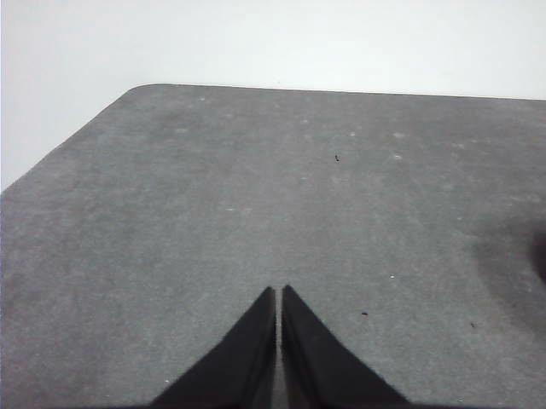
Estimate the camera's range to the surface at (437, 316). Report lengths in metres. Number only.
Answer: 0.268
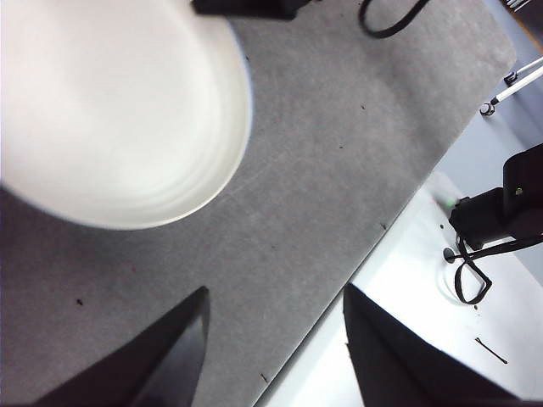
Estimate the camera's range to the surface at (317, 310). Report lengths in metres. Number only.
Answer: 0.371
